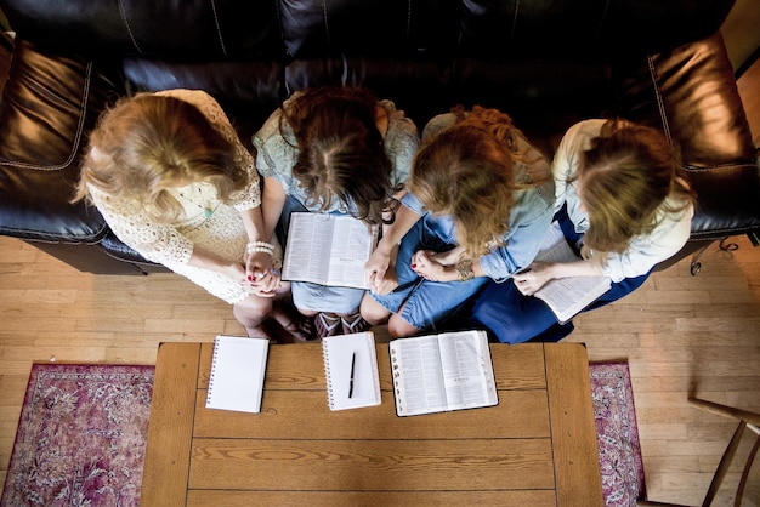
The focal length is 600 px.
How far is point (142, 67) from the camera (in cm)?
194.8
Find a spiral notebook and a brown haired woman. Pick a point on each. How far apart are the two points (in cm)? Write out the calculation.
Spiral notebook: pixel (351, 370), depth ≈ 165.6 cm
Brown haired woman: pixel (334, 177), depth ≈ 142.2 cm
Difference in the image plane ≈ 50.7 cm
Depth difference = 165.6 − 142.2 = 23.4 cm
Straight-line distance = √(difference in the image plane² + depth difference²) = √(50.7² + 23.4²) = 55.8 cm
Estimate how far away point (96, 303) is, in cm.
225.1
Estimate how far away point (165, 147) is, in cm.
139.8
